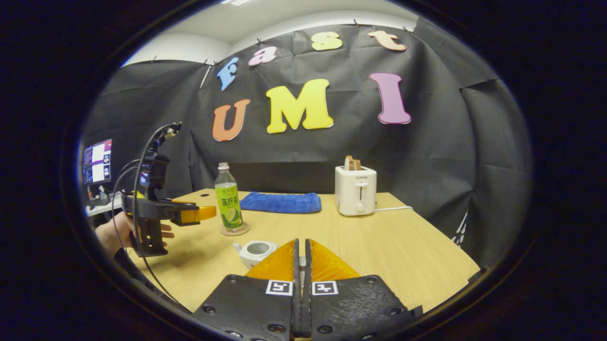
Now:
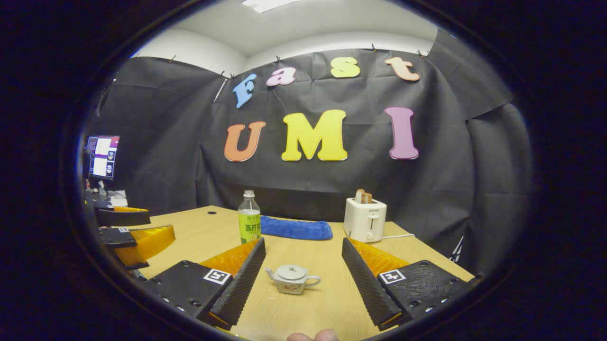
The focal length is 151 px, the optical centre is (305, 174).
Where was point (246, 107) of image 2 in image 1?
[231, 88]
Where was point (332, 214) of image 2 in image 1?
[324, 186]
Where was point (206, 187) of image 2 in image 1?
[200, 171]
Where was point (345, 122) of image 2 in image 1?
[329, 90]
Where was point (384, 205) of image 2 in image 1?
[373, 172]
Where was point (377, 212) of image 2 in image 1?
[365, 179]
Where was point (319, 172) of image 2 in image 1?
[306, 141]
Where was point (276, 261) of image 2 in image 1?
[254, 237]
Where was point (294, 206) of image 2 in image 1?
[284, 179]
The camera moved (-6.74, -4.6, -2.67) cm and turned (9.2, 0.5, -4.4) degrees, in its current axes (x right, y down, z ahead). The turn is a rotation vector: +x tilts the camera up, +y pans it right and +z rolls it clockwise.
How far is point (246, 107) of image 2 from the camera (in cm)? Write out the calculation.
In image 1: (231, 88)
Lens distortion: too large to triangulate
Depth by eye ~ 101.0 cm
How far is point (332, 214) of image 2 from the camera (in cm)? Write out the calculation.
In image 1: (324, 186)
Lens distortion: too large to triangulate
Depth by eye ~ 74.7 cm
